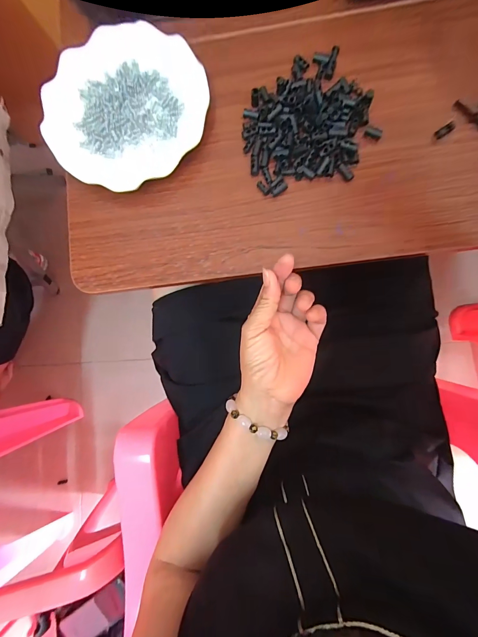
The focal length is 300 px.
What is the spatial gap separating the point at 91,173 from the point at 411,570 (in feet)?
1.44

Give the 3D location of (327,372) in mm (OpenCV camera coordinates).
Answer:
(116, 71, 398)

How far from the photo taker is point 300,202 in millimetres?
333

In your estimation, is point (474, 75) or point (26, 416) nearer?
point (474, 75)

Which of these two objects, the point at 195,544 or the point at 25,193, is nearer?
the point at 195,544

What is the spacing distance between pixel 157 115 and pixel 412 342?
42.5 centimetres

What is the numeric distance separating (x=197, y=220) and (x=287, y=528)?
30.4 centimetres

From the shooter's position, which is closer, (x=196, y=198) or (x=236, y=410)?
(x=236, y=410)

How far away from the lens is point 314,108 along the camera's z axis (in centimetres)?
32.3

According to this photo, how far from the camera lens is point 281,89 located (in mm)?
337

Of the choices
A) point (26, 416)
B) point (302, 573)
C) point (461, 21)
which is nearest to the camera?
point (302, 573)

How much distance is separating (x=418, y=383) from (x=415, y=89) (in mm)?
349

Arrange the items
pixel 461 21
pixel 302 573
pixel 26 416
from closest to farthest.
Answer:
pixel 302 573 → pixel 461 21 → pixel 26 416

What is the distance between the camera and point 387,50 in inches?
12.94

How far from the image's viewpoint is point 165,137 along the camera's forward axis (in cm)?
34.1

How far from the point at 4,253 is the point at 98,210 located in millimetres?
256

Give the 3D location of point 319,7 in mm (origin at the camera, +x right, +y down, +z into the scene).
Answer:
(90, -348, 340)

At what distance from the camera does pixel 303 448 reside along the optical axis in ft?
1.15

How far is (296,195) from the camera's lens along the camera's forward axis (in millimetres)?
333

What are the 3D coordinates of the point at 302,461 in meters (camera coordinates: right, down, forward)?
(0.071, 0.159, 0.337)

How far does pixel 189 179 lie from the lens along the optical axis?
1.111 feet

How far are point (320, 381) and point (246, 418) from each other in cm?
15.1

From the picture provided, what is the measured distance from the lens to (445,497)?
34.9cm
